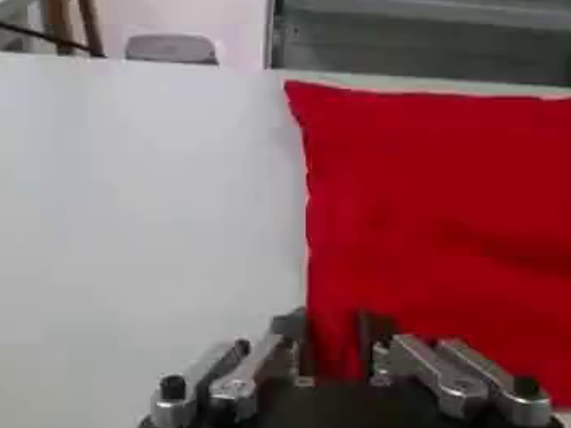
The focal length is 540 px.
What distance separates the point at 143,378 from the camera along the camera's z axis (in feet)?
0.66

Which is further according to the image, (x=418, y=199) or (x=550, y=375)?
(x=418, y=199)

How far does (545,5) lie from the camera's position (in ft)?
3.94

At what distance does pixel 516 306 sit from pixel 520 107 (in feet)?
0.90

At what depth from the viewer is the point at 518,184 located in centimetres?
34.4

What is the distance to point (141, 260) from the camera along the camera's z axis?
25.9 cm

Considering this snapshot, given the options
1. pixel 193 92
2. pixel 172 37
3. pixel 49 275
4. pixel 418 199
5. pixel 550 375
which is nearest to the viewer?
pixel 550 375

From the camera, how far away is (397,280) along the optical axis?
0.25 metres

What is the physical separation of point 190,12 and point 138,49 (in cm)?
31.2

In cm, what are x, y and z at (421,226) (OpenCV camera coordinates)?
(7.5, 0.7, 29.2)

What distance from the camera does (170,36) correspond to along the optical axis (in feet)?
5.20

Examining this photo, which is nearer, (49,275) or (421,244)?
(49,275)

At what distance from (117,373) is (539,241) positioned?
217mm

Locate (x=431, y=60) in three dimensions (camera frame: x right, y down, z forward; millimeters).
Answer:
(429, -452, 1544)

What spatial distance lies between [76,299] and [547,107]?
42.4 centimetres

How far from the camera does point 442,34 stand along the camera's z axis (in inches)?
59.19

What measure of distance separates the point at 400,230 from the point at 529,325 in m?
0.08

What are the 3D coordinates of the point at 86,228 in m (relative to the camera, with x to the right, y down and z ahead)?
(-0.102, 0.007, 0.277)

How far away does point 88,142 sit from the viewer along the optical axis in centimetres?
35.7

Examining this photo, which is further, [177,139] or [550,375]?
[177,139]

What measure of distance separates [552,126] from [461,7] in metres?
0.82

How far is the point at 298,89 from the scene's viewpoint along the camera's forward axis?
43.8 cm

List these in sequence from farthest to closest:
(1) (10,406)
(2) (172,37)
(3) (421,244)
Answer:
1. (2) (172,37)
2. (3) (421,244)
3. (1) (10,406)
